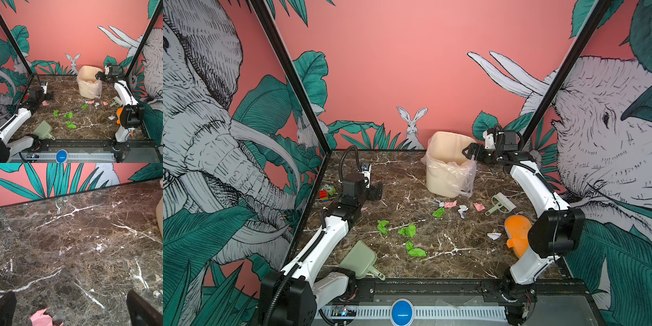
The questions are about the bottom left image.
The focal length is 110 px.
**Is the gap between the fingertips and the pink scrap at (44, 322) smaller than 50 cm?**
Yes

